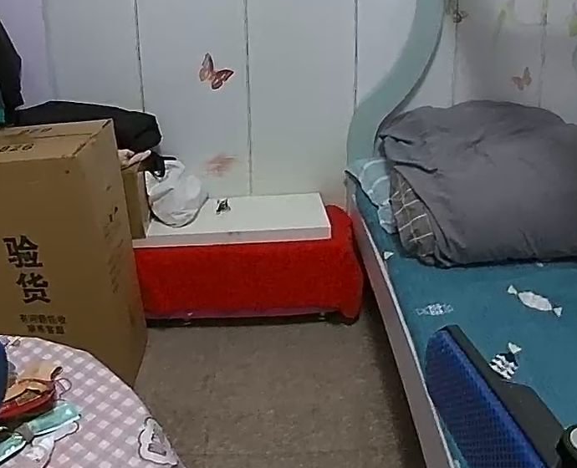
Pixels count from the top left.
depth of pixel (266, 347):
1.80 meters
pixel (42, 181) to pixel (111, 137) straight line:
0.31 meters
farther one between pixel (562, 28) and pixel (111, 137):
pixel (562, 28)
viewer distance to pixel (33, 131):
1.37 meters
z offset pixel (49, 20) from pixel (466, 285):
0.30 meters
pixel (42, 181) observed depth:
1.16 meters
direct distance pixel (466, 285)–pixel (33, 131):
1.31 meters
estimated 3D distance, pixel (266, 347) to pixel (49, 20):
1.44 meters
